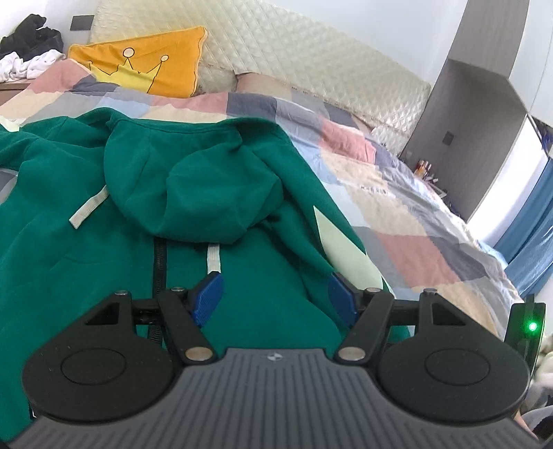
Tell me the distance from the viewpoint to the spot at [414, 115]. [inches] Approximately 50.4 in.
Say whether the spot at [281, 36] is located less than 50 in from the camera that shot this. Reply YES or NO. YES.
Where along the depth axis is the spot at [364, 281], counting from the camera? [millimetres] Approximately 281 mm.
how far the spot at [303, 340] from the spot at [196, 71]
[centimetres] Approximately 102.8 cm.
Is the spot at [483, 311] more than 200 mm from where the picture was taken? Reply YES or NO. YES.
